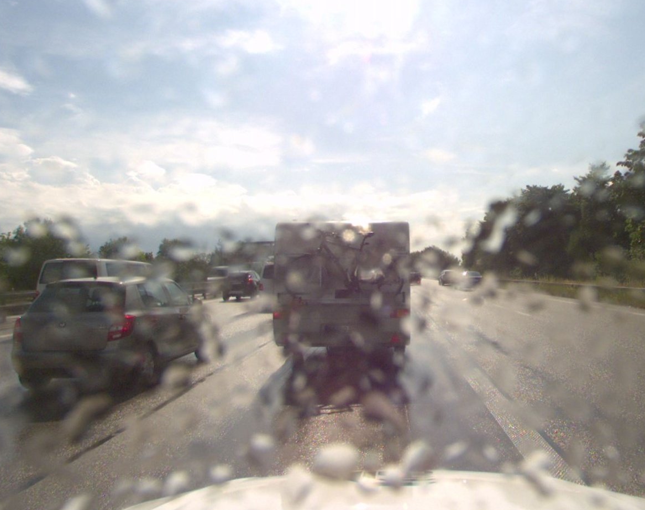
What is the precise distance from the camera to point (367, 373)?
26.6 feet

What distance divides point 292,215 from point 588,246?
34.9 metres

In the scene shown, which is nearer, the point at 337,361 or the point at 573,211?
the point at 337,361

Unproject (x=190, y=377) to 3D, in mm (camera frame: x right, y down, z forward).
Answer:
(-1840, 1758, 7988)

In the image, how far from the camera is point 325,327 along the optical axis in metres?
8.28

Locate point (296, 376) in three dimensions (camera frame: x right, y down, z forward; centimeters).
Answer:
(-34, 184, 822)

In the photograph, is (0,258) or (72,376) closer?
(72,376)

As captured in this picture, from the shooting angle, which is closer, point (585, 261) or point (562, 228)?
point (585, 261)

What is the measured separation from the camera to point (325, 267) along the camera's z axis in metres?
8.03

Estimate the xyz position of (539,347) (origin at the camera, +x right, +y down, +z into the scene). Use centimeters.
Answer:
(421, 176, 983)

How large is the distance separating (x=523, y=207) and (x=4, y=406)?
44.2 metres

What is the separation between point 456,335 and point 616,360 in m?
4.35

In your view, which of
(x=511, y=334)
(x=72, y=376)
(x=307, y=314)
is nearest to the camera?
(x=72, y=376)

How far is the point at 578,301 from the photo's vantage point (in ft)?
79.2

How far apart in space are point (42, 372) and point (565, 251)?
43.0 metres

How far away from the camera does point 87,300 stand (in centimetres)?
688

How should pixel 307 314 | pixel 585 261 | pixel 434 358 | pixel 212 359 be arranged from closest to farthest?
1. pixel 307 314
2. pixel 434 358
3. pixel 212 359
4. pixel 585 261

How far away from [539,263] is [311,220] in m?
41.5

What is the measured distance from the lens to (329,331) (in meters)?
8.39

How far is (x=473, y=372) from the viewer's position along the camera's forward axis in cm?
764

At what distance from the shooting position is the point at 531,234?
48724 mm

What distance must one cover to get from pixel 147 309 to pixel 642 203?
25.9m

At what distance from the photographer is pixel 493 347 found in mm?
10237
